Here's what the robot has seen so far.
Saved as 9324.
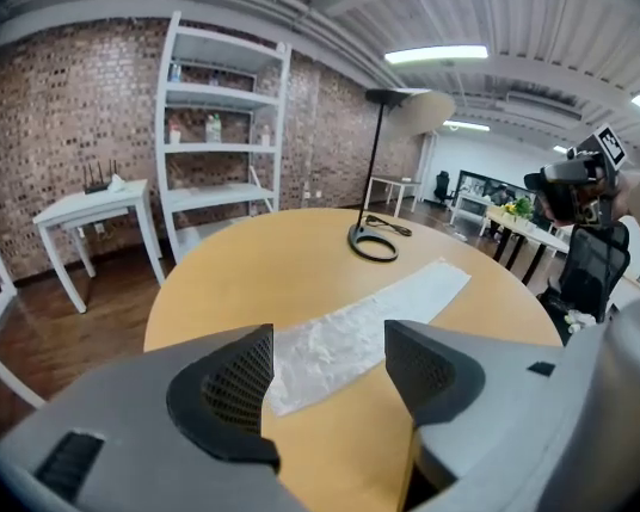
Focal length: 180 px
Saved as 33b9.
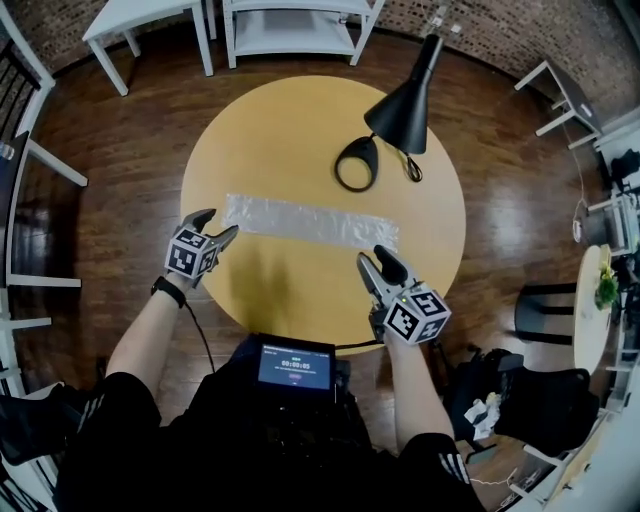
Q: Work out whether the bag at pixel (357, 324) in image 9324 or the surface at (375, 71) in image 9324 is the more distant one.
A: It's the surface at (375, 71) in image 9324.
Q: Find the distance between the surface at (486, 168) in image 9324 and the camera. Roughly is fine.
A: Somewhere near 3.5 m.
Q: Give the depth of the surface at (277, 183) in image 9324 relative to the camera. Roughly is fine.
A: Somewhere near 1.6 m.
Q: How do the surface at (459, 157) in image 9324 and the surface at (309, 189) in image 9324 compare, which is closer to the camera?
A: The surface at (309, 189) in image 9324 is nearer.
